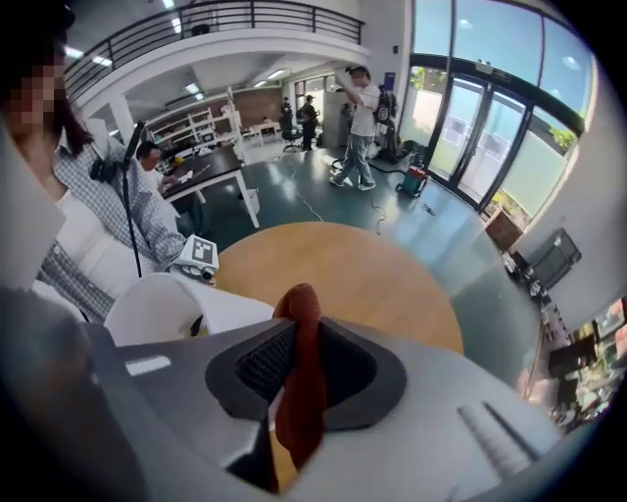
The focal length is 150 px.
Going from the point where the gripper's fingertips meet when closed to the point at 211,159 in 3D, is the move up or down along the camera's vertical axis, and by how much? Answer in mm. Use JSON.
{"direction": "up", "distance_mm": 1075}

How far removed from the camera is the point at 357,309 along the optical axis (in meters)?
0.419

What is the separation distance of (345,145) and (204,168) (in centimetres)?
398.6

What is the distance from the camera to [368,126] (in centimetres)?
160.4

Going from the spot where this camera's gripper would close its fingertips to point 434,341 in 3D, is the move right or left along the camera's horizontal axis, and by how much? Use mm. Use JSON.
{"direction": "right", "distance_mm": 393}

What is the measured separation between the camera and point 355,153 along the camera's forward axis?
6.189 ft

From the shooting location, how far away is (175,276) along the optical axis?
24.0cm

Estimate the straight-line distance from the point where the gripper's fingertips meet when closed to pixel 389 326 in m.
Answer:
0.411

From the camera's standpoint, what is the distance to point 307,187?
2265 millimetres

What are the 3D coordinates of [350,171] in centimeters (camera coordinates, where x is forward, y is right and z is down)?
(216.3, 61.8, -120.0)

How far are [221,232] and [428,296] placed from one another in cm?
198.3

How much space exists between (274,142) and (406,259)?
209.14 inches

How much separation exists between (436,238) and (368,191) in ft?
3.943

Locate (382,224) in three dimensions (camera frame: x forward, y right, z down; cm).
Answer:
(173.4, 89.1, -28.1)

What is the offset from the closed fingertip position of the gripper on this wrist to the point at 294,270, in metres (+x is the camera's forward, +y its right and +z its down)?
(0.400, -0.052, 0.029)

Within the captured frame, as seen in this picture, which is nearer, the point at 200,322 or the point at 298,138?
the point at 200,322

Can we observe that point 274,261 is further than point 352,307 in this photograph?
Yes

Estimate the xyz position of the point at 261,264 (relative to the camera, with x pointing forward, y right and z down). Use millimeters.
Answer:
(523, -184, 65)

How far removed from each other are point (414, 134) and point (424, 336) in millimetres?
4028

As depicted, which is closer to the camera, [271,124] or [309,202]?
[309,202]

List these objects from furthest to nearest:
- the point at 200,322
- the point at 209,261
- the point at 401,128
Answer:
the point at 401,128
the point at 200,322
the point at 209,261

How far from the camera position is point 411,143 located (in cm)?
261.8

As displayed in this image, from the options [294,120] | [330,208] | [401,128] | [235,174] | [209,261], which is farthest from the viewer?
[294,120]

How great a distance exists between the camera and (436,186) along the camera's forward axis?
2366 mm

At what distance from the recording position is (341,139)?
364.7 centimetres

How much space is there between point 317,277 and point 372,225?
147.8cm

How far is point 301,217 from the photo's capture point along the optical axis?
1825 millimetres
